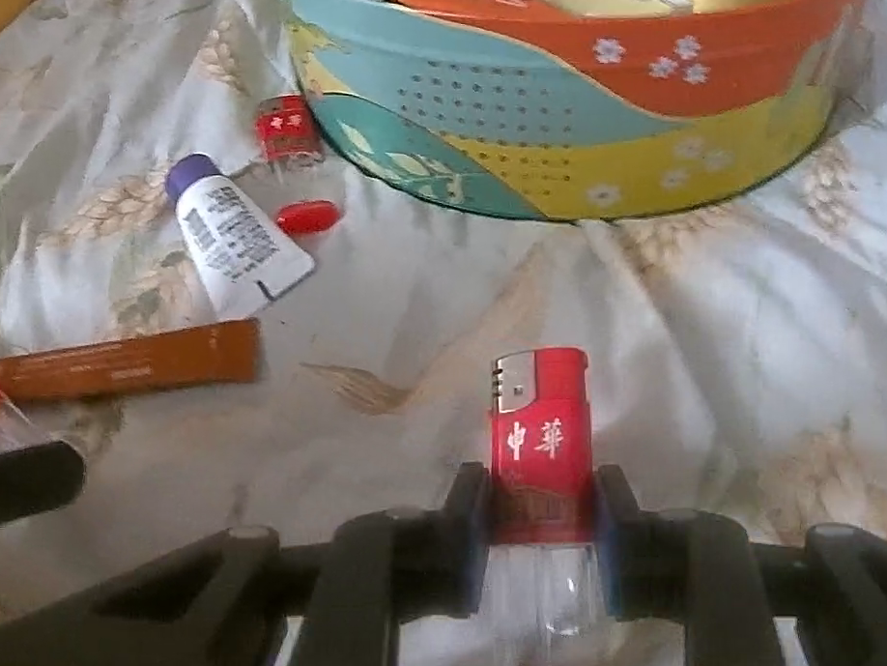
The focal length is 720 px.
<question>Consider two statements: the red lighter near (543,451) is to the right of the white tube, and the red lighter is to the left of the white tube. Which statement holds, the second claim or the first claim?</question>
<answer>the first claim</answer>
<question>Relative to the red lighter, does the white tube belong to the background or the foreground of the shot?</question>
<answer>the background</answer>
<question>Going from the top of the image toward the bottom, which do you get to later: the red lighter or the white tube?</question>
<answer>the red lighter</answer>
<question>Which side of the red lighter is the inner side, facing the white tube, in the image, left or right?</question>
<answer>left</answer>
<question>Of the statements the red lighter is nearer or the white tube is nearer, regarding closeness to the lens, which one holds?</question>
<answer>the red lighter is nearer</answer>
